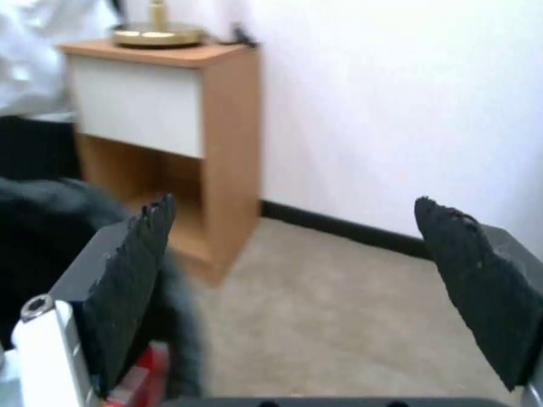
Could you estimate how far the spot at (308, 361) is from the camera?
0.640 meters

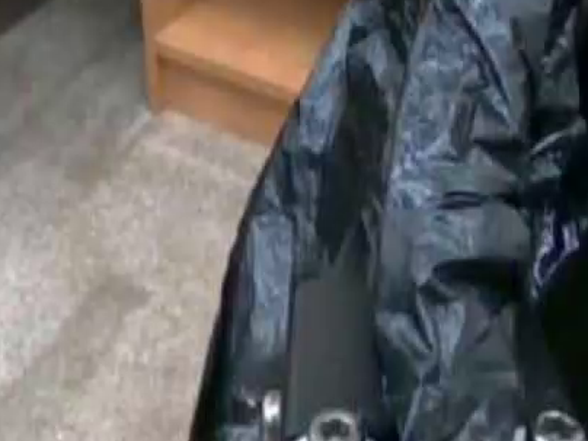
Could you estimate how far the spot at (60, 56) is from the camera?
0.876 meters

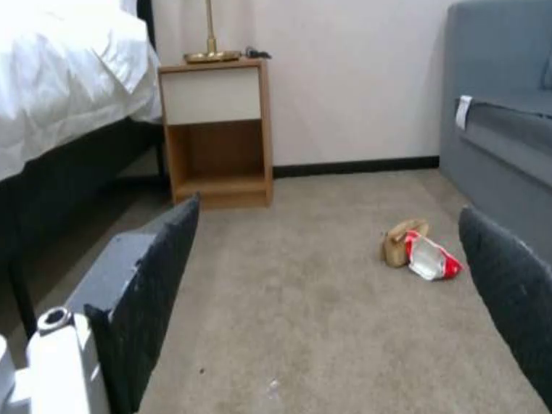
Could you estimate how far the spot at (21, 133) is from the camera?
0.719 meters

